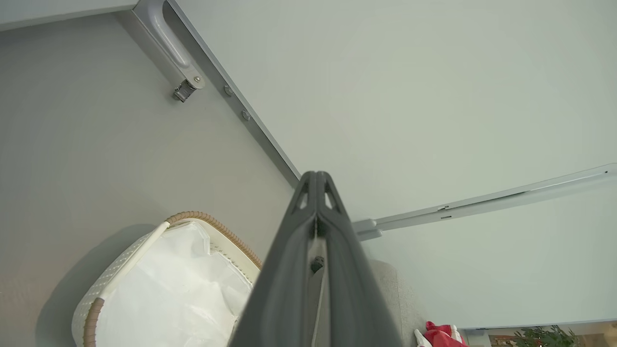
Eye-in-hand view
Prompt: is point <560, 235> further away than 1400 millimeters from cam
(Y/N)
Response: N

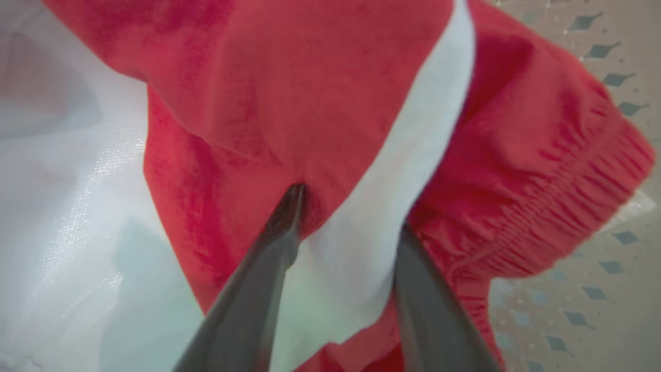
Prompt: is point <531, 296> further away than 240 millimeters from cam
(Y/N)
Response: N

